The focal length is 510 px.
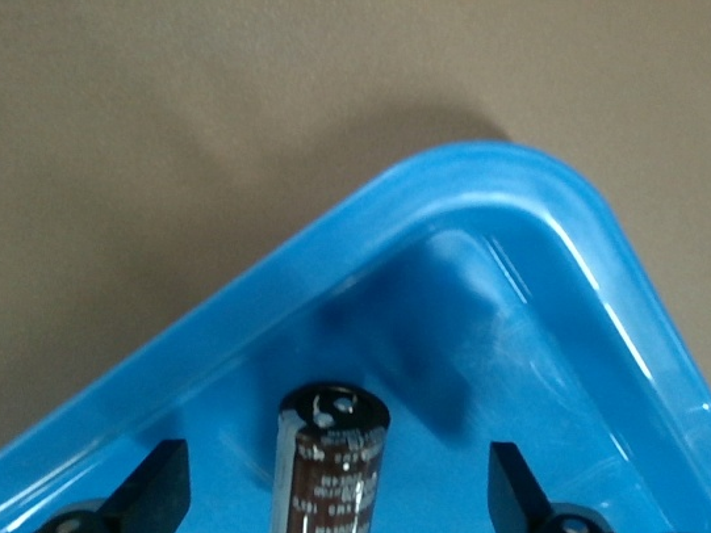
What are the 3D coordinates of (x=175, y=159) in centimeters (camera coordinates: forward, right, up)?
(13.3, -4.6, 2.8)

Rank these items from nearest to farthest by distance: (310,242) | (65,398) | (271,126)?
(310,242)
(271,126)
(65,398)

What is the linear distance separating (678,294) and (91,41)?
173 millimetres

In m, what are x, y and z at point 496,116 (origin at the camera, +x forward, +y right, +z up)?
(0.132, 0.037, 0.039)

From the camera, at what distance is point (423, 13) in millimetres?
125

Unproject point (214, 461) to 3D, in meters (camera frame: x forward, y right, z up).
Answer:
(0.157, -0.043, -0.060)

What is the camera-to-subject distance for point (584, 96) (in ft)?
0.43

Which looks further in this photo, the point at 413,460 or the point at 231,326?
the point at 413,460

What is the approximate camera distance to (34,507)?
0.497 feet

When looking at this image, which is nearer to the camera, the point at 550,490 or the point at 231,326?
the point at 231,326

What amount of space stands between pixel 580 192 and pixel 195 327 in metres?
0.09

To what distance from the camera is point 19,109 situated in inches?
5.08

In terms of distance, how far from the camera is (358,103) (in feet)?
0.43

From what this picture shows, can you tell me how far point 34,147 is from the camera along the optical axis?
0.432 ft

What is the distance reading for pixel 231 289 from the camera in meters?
0.11

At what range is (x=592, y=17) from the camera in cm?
12.6

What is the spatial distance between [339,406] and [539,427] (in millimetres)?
66

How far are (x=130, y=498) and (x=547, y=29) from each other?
152 millimetres

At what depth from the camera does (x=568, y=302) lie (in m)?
0.13

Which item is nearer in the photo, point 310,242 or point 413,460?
point 310,242

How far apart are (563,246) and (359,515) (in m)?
0.09

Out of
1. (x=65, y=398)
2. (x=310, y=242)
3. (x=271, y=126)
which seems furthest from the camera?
(x=65, y=398)
